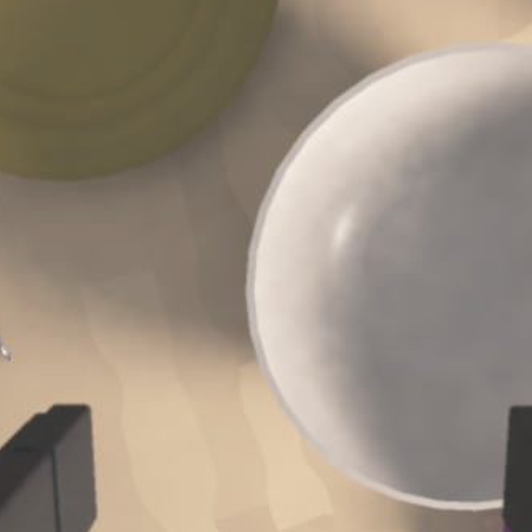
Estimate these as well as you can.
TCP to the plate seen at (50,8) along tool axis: 6.2 inches
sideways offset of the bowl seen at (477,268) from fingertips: 3.2 inches to the right
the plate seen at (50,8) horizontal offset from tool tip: 4.2 inches to the left
